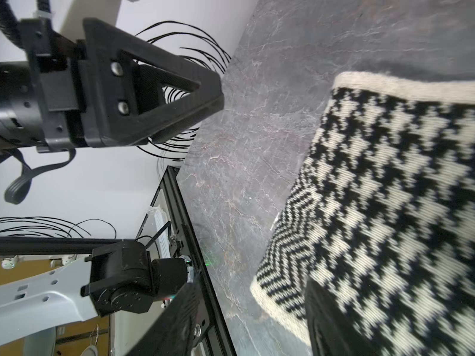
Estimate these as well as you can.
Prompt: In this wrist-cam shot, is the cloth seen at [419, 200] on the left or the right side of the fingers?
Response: right

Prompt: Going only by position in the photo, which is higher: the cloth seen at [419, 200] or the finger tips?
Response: the cloth seen at [419, 200]

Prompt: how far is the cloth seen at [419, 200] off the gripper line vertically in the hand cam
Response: up: 0.8 cm

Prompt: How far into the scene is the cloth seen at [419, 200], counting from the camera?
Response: 14.6 cm

